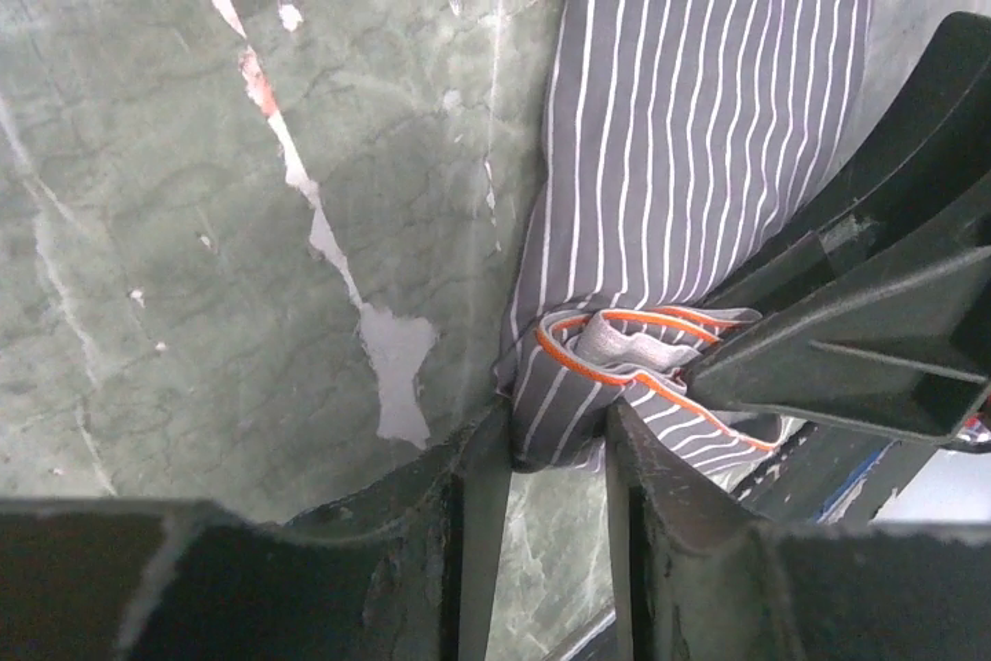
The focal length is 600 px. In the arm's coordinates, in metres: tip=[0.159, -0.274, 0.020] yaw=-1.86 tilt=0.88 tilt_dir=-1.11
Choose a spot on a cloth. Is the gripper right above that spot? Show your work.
Cloth: pixel (701, 92)
Spot straight below the gripper: (556, 403)
Offset right in the image: about 0.045 m
Offset up in the image: about 0.075 m
Image right, in the arm's axes = (cos(yaw), sin(yaw)) = (cos(-1.86), sin(-1.86)) = (-0.285, -0.958)
Image up, in the arm's axes = (-sin(yaw), cos(yaw)) = (0.958, -0.285)
Move = offset right * image right + offset up * image up = 0.045 * (-0.285, -0.958) + 0.075 * (0.958, -0.285) = (0.059, -0.064) m
New position = tip + move = (0.159, -0.274) + (0.059, -0.064) = (0.218, -0.338) m
Distance to move = sqrt(0.059^2 + (-0.064)^2) = 0.087 m
Lined up (within 0.02 m)? 0.087 >= 0.02, so no
